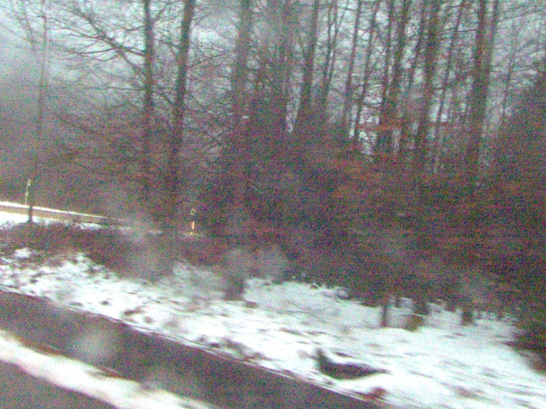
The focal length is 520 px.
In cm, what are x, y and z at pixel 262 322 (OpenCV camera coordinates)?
(-20, 197, 899)

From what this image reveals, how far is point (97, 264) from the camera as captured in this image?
12.5 meters

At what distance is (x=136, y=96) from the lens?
13.9m

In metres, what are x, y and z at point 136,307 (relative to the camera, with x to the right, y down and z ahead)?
(-2.41, 1.75, 9.12)

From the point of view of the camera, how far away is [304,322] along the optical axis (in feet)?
30.2

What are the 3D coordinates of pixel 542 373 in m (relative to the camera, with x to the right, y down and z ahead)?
(3.54, 2.15, 6.91)

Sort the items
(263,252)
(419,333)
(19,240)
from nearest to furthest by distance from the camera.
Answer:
(419,333) < (19,240) < (263,252)

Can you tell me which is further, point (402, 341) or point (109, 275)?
point (109, 275)

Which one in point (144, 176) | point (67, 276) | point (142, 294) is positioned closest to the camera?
point (142, 294)

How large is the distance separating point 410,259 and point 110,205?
8.09 meters

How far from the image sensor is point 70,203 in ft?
47.1

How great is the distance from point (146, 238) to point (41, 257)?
101 inches

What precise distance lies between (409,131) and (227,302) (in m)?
4.55

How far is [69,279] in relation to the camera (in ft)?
34.6

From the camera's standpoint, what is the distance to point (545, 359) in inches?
291

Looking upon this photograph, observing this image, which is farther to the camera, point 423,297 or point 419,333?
point 423,297

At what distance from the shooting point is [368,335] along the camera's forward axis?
843 centimetres

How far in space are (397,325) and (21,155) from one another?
11935 millimetres

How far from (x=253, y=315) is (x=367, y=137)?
12.3 ft

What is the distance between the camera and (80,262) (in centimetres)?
1210

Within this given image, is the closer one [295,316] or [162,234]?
[295,316]

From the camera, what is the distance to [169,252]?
15.0 meters

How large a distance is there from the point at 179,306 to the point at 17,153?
858cm
